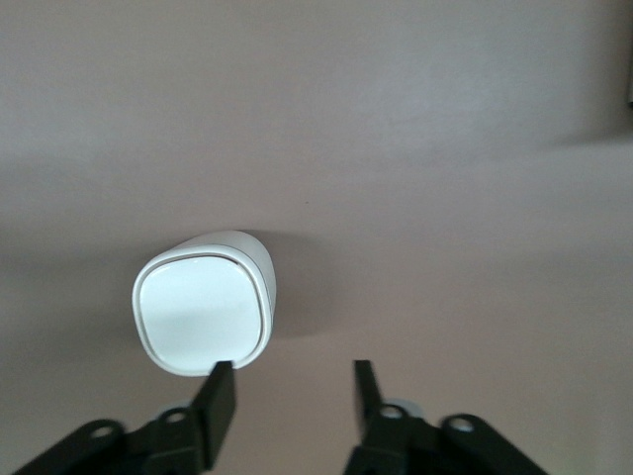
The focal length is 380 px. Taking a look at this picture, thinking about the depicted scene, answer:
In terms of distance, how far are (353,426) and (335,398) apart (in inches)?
2.07

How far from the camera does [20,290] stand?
1.663 ft

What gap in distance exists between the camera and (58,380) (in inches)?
21.03

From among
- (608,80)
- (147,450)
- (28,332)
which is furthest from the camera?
(28,332)

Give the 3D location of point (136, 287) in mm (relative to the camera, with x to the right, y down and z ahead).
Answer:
(-179, 48, 369)

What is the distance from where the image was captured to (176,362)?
37.9 cm

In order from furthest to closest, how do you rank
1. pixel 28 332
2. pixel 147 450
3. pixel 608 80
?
pixel 28 332
pixel 608 80
pixel 147 450

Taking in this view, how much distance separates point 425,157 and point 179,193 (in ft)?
1.042

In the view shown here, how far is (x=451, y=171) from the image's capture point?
486 millimetres

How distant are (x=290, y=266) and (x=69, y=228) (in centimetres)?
29.1

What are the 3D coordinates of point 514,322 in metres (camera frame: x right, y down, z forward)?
(0.272, 0.118, 0.532)

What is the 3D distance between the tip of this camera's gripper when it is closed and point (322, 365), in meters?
0.405

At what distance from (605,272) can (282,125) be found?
481mm

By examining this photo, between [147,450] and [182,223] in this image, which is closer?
[147,450]

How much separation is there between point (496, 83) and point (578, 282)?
293 mm

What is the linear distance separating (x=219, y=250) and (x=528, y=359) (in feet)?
1.524

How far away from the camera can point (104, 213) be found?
49.0 cm

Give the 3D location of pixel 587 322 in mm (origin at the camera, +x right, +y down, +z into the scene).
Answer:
(377, 119, 534)

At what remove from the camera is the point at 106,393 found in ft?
1.773

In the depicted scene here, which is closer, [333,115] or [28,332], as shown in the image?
[333,115]

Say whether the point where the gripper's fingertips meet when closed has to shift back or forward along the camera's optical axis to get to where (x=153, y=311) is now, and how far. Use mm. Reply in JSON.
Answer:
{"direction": "forward", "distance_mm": 214}

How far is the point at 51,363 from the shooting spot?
0.529 meters

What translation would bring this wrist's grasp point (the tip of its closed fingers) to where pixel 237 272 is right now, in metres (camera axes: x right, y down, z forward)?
(-0.070, -0.020, 0.210)

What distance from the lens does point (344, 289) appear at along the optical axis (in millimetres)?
519

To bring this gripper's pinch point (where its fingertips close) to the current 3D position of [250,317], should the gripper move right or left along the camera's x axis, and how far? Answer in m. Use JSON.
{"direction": "left", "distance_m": 0.059}

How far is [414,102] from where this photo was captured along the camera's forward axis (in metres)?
0.467
